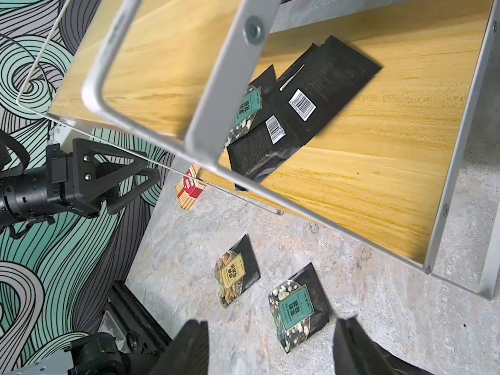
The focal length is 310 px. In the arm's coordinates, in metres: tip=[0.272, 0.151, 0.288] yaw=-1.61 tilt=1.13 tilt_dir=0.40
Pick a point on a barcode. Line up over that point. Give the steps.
Barcode: pixel (300, 102)
Spot straight below the gripper: (474, 338)
Offset right in the picture: about -0.063 m
Offset up in the picture: about 0.184 m
Picture right, in the arm's axes = (cos(yaw), sin(yaw)) = (cos(-1.61), sin(-1.61)) = (-0.039, -0.999)
Picture up, in the arm's axes = (-sin(yaw), cos(yaw)) = (0.999, -0.039)
Move = offset right * picture right + offset up * picture up = -0.063 * (-0.039, -0.999) + 0.184 * (0.999, -0.039) = (0.186, 0.056) m
Goal = tip + move = (0.272, 0.151) + (0.186, 0.056) = (0.458, 0.207) m
Length of the move = sqrt(0.186^2 + 0.056^2) = 0.194 m
Lined up before moving (within 0.02 m)? 0.194 >= 0.02, so no
